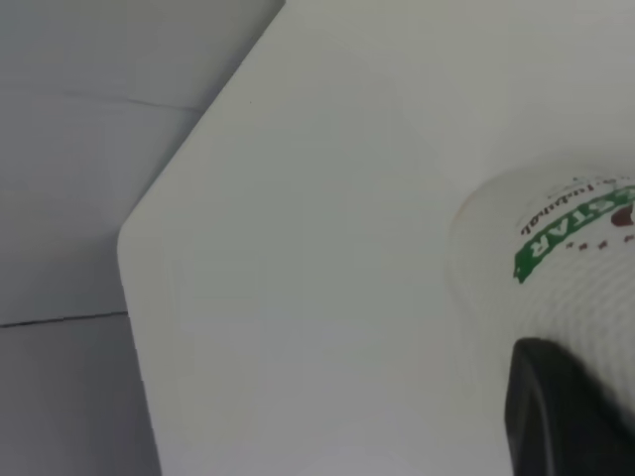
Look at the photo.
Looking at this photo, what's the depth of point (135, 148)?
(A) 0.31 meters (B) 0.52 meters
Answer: B
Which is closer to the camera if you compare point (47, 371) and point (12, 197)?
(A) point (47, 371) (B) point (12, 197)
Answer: B
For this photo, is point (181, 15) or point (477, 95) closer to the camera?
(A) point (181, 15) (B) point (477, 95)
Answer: B
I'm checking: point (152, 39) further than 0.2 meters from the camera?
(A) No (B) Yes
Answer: B
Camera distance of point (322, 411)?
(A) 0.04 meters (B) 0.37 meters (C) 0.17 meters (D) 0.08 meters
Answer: B
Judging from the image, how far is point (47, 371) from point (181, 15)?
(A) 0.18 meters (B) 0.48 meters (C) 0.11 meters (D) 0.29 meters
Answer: B
